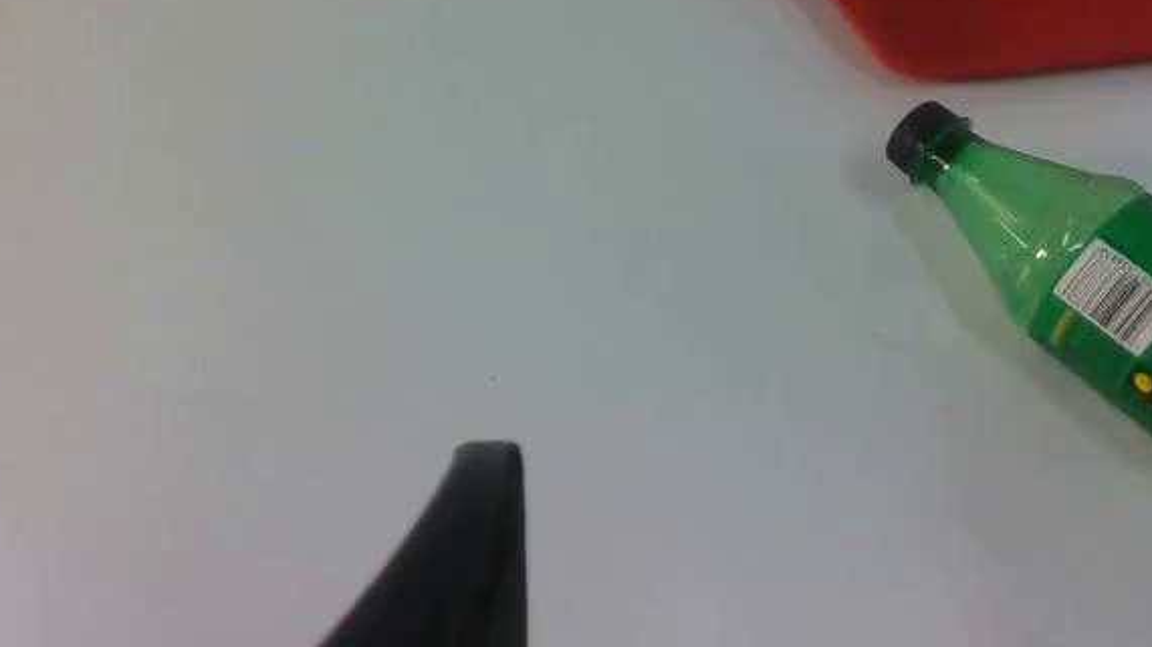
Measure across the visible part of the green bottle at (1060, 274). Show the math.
Actual size: about 6.0 cm
Edge pixels: (1021, 324), (1133, 184)
Size in the image = sqrt((1133 - 1021)^2 + (324 - 184)^2) = 179 px
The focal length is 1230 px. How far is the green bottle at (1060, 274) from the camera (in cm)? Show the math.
Distance from the camera = focal length * actual size / size in the image = 1230 * 6.0 / 179 = 41.2 cm
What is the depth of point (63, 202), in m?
0.513
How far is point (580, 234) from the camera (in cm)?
48.9
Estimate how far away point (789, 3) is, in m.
0.566
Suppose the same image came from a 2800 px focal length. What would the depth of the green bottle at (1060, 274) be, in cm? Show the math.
Distance from the camera = focal length * actual size / size in the image = 2800 * 6.0 / 179 = 93.9 cm
